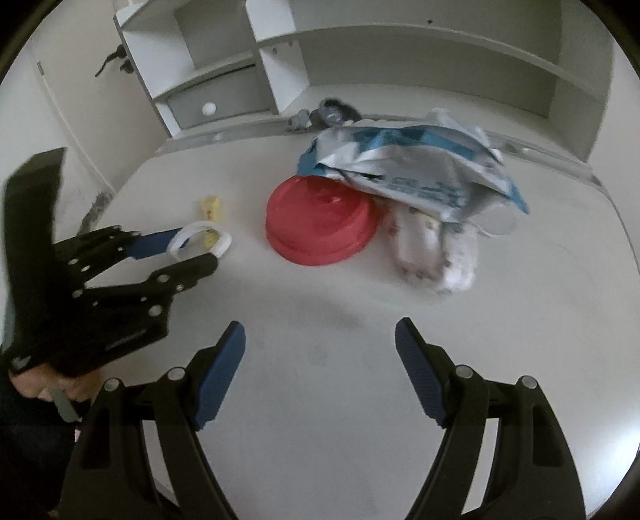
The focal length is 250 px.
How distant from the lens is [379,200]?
0.546 ft

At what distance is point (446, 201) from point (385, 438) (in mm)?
138

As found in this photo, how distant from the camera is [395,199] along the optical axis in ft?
0.470

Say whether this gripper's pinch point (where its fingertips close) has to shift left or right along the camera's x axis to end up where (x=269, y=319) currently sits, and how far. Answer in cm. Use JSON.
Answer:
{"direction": "left", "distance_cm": 3.3}

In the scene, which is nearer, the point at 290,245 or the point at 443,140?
the point at 443,140

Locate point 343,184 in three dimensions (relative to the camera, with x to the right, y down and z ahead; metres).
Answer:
(0.016, -0.057, 0.171)

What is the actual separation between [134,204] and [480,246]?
0.414 meters

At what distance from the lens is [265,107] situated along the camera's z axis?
0.322 m

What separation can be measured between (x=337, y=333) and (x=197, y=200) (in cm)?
20.4

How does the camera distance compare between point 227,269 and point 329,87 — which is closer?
point 227,269

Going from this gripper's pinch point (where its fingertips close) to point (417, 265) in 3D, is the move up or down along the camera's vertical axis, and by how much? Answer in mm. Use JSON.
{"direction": "up", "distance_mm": 35}

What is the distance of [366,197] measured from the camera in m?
0.161

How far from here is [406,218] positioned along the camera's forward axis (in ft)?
0.482

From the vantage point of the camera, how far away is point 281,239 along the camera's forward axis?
0.165 m

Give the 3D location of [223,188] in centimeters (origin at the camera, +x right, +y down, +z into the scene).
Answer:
(-10.2, -7.8, 23.5)

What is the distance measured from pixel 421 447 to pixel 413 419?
1.8 cm

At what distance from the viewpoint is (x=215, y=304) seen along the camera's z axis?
163 mm

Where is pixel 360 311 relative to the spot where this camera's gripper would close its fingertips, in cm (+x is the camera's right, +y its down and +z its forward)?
(2.3, -0.8, 1.4)

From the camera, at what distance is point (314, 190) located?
17.5 cm

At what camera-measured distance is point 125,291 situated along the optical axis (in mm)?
107

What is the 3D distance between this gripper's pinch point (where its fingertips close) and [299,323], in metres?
0.022

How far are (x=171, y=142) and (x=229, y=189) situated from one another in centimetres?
28.5

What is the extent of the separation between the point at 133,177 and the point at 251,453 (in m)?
0.467

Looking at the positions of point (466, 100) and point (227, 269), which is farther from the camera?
point (466, 100)

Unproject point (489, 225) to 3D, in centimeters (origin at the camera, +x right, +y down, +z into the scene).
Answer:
(13.1, -2.9, 15.6)

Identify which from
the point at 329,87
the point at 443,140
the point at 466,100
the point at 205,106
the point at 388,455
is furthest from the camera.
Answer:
the point at 329,87

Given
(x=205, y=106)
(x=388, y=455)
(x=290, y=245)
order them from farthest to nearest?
(x=205, y=106), (x=290, y=245), (x=388, y=455)
